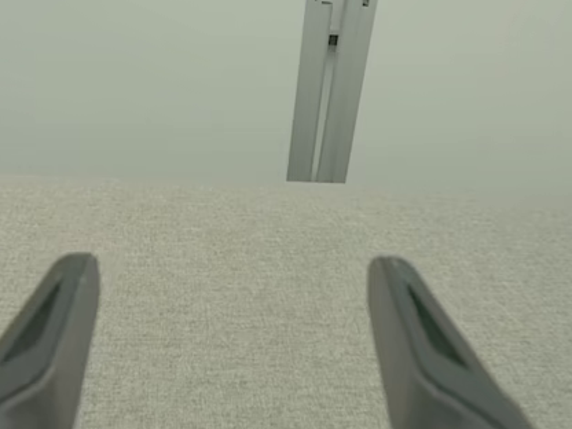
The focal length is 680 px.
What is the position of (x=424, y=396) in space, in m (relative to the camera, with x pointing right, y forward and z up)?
(0.017, 0.085, -0.023)

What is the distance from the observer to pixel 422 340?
92mm

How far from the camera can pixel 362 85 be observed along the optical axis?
2.769 feet

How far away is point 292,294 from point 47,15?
544mm

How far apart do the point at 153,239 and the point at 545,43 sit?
24.84 inches

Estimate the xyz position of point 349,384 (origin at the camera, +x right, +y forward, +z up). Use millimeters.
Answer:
(29, 315, -79)

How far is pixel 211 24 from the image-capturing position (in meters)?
0.788

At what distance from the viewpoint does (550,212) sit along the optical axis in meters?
0.533

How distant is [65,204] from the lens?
1.505 feet

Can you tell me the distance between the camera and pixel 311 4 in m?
0.798

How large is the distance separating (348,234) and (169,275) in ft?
0.434

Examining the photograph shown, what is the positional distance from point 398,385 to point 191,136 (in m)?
0.773

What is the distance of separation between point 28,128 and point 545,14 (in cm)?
63.9

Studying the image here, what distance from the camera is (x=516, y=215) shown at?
1.702ft

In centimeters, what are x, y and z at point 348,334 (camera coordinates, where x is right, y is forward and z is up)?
(3.1, 34.8, -6.2)

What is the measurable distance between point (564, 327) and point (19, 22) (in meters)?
0.656

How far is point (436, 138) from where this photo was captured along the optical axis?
0.889 metres

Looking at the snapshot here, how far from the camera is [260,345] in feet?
1.087
